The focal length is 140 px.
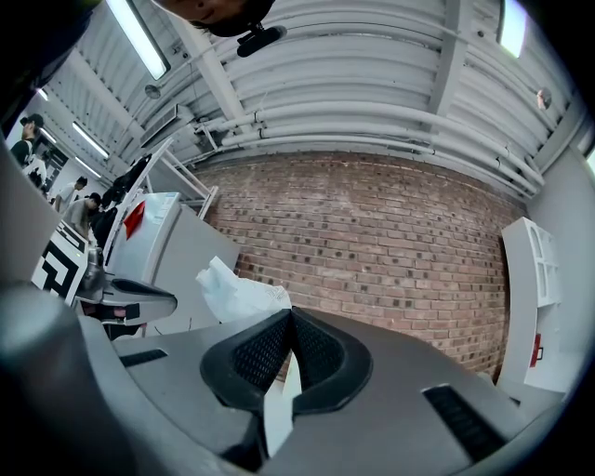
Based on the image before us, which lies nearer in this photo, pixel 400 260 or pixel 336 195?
pixel 400 260

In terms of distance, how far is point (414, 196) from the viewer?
33.10 inches

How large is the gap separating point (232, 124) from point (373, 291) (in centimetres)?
166.9

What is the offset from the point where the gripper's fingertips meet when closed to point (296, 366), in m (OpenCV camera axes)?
(0.006, 0.569, 0.427)

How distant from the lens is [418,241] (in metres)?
0.730

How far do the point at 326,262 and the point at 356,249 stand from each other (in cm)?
19.6

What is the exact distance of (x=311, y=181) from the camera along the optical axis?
1.058 metres

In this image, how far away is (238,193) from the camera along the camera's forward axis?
1.181 m

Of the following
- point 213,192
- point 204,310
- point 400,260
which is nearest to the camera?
point 204,310

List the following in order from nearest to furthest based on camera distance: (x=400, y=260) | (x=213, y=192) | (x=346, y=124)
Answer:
(x=400, y=260), (x=346, y=124), (x=213, y=192)

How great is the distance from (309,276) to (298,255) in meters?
0.146

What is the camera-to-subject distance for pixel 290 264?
2.791 ft

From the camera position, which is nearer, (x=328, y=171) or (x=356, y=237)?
(x=356, y=237)

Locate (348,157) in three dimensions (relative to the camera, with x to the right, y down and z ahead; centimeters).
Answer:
(45.1, -69.4, 109.2)

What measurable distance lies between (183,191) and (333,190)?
1278 mm

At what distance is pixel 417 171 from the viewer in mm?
909

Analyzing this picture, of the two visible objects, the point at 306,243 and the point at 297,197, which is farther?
the point at 297,197

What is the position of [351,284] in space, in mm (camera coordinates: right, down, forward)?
(310, 268, 735)

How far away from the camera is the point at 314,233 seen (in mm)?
893

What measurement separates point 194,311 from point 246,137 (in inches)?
55.50

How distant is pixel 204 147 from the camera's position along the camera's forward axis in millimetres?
1314

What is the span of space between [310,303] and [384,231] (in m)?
0.626

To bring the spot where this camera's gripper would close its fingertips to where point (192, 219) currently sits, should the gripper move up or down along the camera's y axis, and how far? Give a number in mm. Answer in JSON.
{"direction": "up", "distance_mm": 126}

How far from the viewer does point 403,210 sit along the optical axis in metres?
0.825

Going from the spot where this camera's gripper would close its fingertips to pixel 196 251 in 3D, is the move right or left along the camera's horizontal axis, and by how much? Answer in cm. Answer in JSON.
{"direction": "left", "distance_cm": 44.0}

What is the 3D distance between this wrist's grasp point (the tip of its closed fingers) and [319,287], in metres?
0.714

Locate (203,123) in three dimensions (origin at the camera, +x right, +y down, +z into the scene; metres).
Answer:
(-1.050, -1.286, 1.151)
